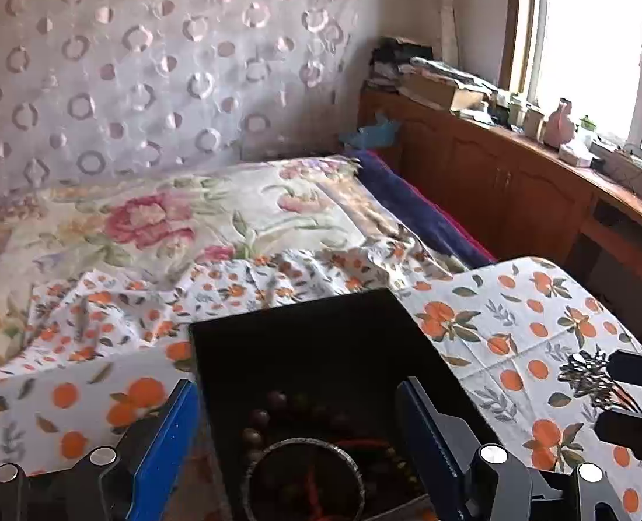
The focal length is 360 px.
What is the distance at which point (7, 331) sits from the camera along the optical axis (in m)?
0.50

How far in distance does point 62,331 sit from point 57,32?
1.66 metres

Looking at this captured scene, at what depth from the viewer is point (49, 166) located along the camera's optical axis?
4.853 ft

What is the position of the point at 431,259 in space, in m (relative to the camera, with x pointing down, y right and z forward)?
(-0.005, 0.269, 0.853)

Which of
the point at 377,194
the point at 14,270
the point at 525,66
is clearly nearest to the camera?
the point at 14,270

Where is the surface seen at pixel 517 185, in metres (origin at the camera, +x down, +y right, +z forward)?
(-0.319, 0.803, 1.288)

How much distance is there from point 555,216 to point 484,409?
124.7cm

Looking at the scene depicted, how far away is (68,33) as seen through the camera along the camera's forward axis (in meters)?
1.18

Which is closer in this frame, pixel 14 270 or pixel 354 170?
pixel 14 270

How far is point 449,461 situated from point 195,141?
6.690ft

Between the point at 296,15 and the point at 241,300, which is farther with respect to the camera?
the point at 296,15

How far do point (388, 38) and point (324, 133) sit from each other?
2.440 feet

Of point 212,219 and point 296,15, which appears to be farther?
point 296,15

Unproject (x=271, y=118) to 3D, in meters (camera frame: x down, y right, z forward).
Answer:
(-0.824, -0.276, 1.946)

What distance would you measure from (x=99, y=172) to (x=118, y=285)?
4.413 ft

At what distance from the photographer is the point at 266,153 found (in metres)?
2.06

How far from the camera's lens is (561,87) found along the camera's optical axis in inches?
55.55

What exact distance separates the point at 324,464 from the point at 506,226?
58.04 inches

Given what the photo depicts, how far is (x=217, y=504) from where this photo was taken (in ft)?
0.50

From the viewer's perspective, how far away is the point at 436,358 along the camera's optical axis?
18.5cm

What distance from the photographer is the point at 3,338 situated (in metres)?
0.48

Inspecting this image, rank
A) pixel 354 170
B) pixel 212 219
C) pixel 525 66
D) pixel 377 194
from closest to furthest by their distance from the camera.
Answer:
pixel 212 219 < pixel 377 194 < pixel 354 170 < pixel 525 66

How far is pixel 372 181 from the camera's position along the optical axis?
1264 mm
